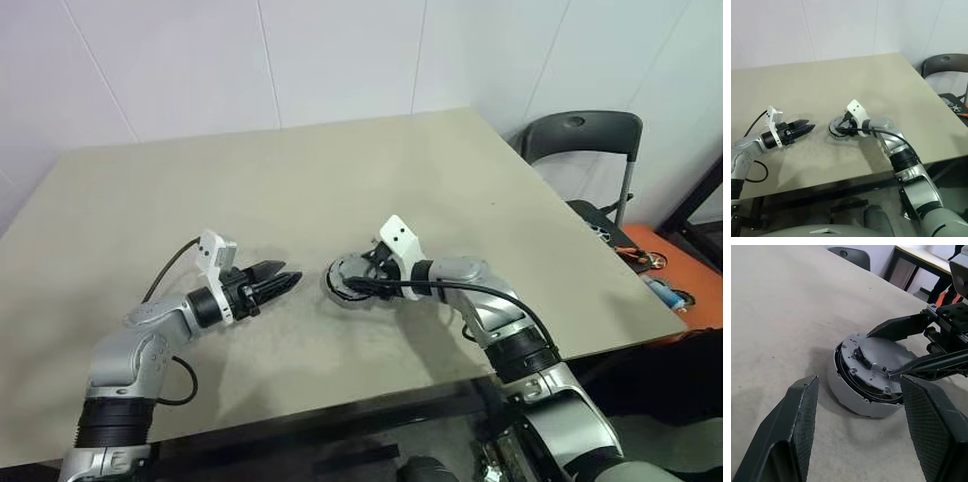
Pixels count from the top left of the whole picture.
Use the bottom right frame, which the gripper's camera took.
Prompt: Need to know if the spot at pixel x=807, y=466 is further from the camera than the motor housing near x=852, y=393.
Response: No.

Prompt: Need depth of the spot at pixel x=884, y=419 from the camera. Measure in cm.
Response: 16 cm.

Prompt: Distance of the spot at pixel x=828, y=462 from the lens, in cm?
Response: 12 cm.

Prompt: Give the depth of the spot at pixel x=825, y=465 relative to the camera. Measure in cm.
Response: 12 cm.

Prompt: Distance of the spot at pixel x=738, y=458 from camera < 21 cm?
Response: Yes.

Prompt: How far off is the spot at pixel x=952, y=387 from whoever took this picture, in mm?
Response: 232 mm.

